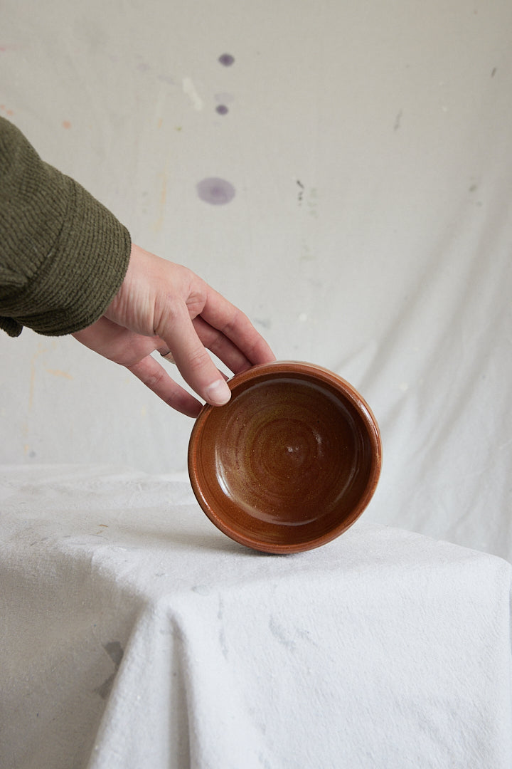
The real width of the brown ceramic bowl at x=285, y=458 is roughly 151 mm.
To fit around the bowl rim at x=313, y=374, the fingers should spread 145 mm.
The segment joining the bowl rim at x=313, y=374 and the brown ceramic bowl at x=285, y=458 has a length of 79 mm.
